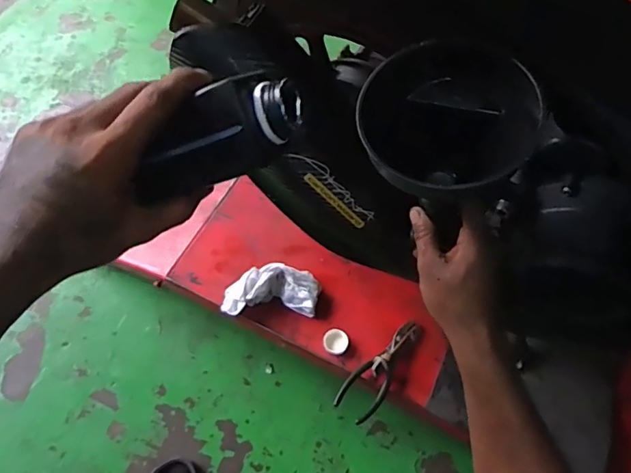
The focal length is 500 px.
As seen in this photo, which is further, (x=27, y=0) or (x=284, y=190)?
(x=27, y=0)

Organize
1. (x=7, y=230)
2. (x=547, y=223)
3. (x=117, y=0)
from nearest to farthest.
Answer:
1. (x=7, y=230)
2. (x=547, y=223)
3. (x=117, y=0)

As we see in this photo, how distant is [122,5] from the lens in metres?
1.505

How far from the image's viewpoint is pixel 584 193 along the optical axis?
1.589 feet

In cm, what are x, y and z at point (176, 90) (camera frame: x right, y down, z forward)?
(-8.0, -8.4, 28.7)

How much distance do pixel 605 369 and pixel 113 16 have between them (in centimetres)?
153.0

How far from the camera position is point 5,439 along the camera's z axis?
35.20 inches

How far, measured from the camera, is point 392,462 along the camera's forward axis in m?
0.867

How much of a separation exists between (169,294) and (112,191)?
76.6 centimetres

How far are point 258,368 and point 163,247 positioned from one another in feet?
0.959

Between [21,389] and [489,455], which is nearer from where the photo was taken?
[489,455]

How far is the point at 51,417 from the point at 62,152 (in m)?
0.811

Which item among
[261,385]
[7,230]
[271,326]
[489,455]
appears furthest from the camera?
[261,385]

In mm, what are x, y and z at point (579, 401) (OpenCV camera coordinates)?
(407, 255, 768)

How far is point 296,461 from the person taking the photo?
0.872 metres

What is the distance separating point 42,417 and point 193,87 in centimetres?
85.9

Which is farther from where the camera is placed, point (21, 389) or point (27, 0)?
point (27, 0)

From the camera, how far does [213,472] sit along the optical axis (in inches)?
34.01

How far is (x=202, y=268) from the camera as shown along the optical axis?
0.899m

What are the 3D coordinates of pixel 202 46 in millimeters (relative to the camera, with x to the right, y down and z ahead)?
(-101, -170, 444)

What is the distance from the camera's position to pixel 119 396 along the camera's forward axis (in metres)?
0.929

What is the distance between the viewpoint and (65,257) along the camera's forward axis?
0.300 m

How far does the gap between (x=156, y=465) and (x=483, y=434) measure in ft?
2.151
